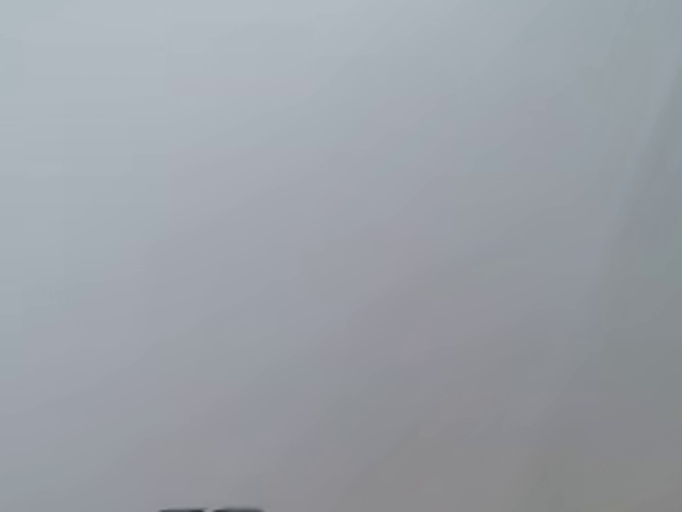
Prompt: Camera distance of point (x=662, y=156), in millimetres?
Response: ~646 millimeters

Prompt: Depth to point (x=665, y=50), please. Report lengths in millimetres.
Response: ~644 millimeters

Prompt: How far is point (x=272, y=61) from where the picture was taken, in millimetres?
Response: ~578 millimeters

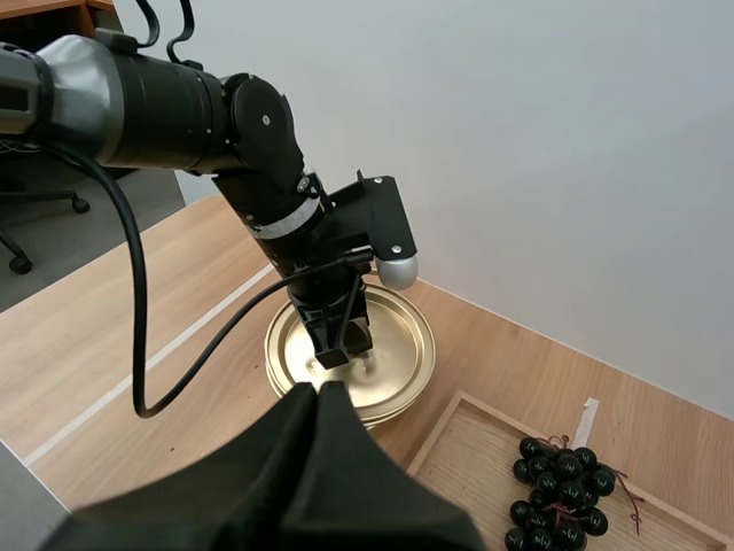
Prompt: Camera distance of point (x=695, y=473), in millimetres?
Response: ~436 millimeters

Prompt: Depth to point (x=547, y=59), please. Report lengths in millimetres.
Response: ~375 millimeters

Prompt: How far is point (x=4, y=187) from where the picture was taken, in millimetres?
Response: ~1922 millimeters

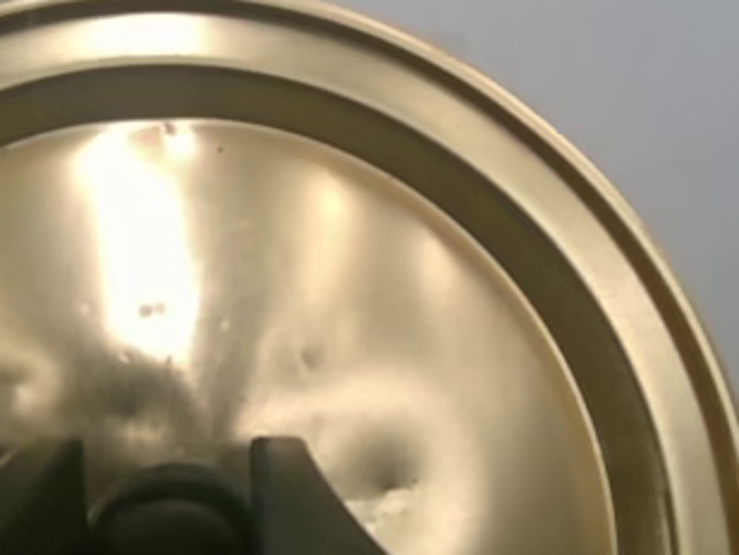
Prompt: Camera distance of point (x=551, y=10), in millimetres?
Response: ~358 millimeters

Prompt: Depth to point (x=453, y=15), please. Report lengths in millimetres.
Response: ~343 millimeters

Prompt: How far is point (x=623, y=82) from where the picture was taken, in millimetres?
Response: ~354 millimeters

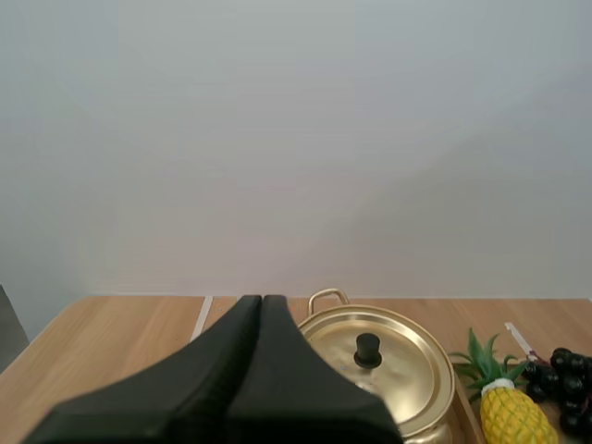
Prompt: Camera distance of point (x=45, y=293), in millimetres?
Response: ~585 millimeters

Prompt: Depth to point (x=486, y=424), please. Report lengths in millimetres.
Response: ~331 millimeters

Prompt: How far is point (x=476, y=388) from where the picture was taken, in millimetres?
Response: ~371 millimeters

